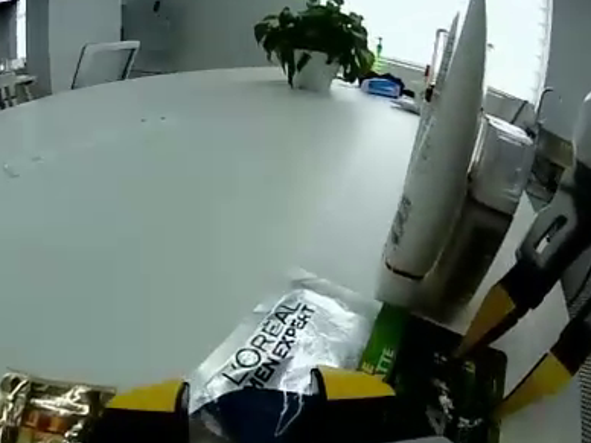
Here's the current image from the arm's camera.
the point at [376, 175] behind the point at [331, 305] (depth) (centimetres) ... 19.5
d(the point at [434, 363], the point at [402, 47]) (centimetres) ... 243.8
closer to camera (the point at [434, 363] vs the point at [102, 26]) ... point at [434, 363]
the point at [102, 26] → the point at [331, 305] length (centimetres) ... 298.9
